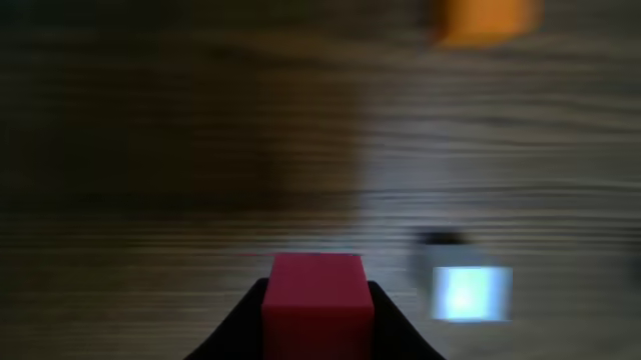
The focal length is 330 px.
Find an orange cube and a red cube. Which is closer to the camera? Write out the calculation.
Orange cube: pixel (485, 20), depth ≈ 12.3 cm
Red cube: pixel (317, 294), depth ≈ 8.3 cm
Comparison: 8.3 < 12.3
Closer: red cube
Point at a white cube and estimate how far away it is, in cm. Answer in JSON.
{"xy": [471, 293], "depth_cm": 14.7}
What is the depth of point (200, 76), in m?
0.147
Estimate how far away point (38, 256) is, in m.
0.160
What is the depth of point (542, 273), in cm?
16.9
